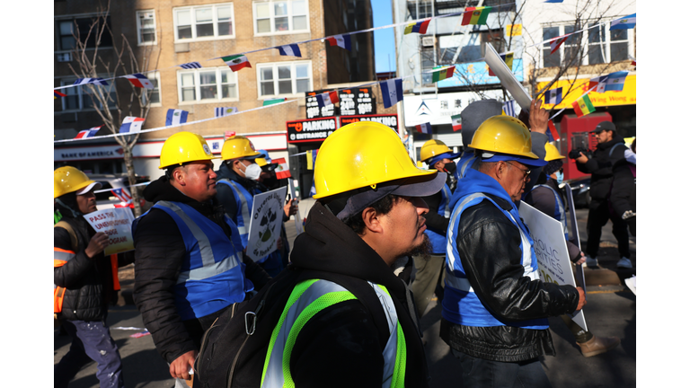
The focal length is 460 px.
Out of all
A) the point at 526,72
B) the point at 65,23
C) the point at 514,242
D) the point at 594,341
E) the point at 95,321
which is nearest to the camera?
the point at 514,242

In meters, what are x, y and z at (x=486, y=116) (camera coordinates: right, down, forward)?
(1.31, -0.72, 4.27)

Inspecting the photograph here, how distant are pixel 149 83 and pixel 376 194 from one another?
663 cm

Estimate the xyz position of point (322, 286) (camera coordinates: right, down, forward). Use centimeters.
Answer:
(-6, 25, 123)

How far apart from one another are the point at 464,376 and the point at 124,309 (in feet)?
21.1

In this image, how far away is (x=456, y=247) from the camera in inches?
93.1

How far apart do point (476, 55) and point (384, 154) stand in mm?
21885

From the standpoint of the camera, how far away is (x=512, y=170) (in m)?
2.56

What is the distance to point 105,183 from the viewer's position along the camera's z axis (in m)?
16.5

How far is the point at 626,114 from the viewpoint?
2091cm

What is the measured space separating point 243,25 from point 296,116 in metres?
5.23

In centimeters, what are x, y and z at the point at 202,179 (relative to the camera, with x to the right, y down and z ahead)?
(-96, -10, 312)

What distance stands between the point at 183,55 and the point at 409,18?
37.7 feet

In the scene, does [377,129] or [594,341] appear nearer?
[377,129]

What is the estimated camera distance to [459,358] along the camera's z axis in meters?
2.51

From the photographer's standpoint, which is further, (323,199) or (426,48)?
(426,48)

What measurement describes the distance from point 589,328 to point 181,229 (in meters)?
4.59

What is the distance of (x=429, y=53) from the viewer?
71.8 feet

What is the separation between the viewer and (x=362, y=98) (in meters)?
21.9

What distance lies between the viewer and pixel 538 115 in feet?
12.6

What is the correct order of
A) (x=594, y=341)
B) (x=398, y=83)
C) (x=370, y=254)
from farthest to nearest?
(x=398, y=83) > (x=594, y=341) > (x=370, y=254)

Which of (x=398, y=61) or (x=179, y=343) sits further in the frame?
(x=398, y=61)

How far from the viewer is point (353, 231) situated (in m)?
1.44
